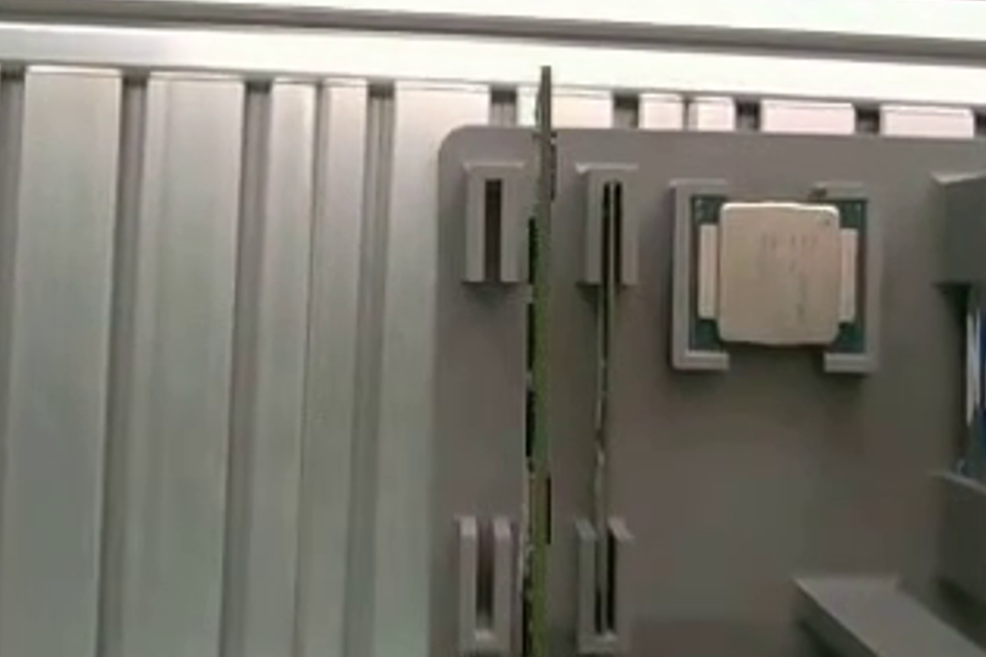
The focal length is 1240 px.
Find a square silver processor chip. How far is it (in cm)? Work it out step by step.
Location: (777, 276)
Edges: (781, 346), (786, 205)
Size in the image = sqrt((786 - 781)^2 + (346 - 205)^2) = 141 px
True size: about 4.3 cm
Depth = focal length * true size / size in the image = 1240 * 4.3 / 141 = 37.8 cm
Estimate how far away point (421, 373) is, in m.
0.39
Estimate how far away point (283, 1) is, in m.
0.40
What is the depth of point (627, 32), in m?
0.41
